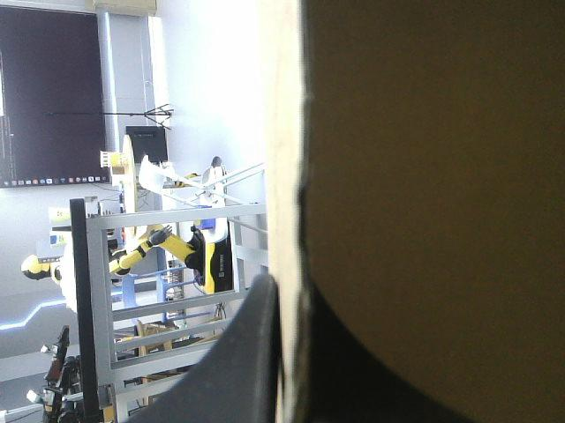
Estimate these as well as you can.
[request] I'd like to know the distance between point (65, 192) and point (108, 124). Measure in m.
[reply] ~0.8 m
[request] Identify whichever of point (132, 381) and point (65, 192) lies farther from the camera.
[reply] point (65, 192)
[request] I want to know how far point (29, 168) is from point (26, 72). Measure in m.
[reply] ~1.0 m
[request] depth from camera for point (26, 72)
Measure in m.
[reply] ~4.4 m
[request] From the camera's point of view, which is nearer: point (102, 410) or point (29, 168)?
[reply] point (102, 410)
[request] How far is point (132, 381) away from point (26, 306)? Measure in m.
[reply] ~3.0 m
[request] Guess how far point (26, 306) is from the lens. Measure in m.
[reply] ~4.2 m
